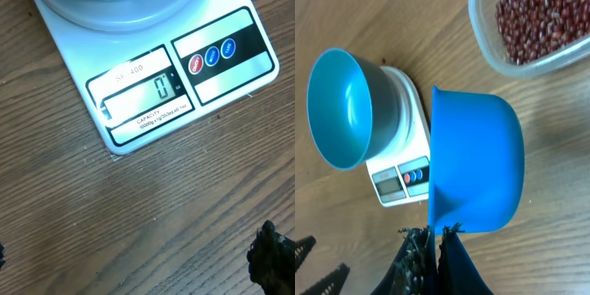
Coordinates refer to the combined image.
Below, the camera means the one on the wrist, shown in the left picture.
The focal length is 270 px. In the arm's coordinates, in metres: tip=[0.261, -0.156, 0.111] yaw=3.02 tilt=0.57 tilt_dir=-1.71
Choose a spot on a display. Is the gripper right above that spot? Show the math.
Display: pixel (146, 92)
Spot straight below the gripper: (128, 206)
Gap right in the picture ≈ 0.013 m
Gap up in the picture ≈ 0.088 m
Picture right, in the arm's axes = (cos(yaw), sin(yaw)) = (cos(3.02), sin(3.02)) = (-0.993, 0.121)
Picture up, in the arm's axes = (-sin(yaw), cos(yaw)) = (-0.121, -0.993)
Move = gap right × picture right + gap up × picture up = 0.013 × (-0.993, 0.121) + 0.088 × (-0.121, -0.993) = (-0.024, -0.086) m
Goal = tip + move = (0.261, -0.156) + (-0.024, -0.086) = (0.237, -0.242) m
Distance to move = √((-0.024)² + (-0.086)²) = 0.089 m
Lined up (within 0.02 m)? 0.089 ≥ 0.02, so no
